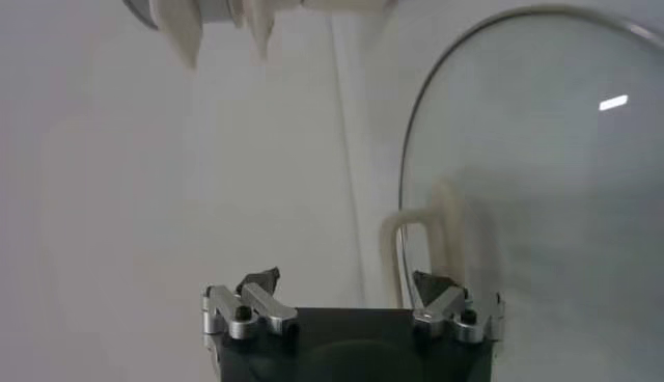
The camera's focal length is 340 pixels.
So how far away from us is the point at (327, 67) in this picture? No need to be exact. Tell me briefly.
Estimated at 60 centimetres.

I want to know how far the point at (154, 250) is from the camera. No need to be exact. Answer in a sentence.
It's about 55 centimetres away.

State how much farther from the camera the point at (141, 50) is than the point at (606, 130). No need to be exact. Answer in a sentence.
The point at (141, 50) sits 42 centimetres further back.

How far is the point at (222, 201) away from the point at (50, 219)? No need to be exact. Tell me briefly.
Around 27 centimetres, point to point.

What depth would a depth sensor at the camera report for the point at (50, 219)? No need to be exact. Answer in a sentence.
I'd say 53 centimetres.

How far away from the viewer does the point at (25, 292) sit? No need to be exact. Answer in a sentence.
The camera is 53 centimetres from the point at (25, 292).

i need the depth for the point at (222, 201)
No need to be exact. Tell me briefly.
57 centimetres, roughly.

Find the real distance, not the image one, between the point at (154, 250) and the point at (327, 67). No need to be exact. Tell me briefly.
Around 42 centimetres, point to point.

